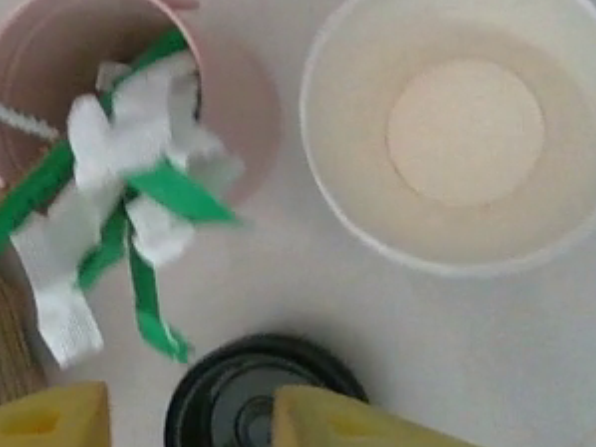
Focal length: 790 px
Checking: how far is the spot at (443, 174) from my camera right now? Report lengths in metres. 0.327 m
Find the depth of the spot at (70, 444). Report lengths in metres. 0.075 m
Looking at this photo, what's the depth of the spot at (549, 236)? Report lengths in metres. 0.228 m
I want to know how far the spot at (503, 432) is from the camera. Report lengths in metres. 0.363 m
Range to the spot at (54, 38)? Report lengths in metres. 0.314 m
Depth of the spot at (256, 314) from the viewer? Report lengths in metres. 0.383 m
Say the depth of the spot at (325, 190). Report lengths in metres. 0.228 m
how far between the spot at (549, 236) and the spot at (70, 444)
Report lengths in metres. 0.178 m
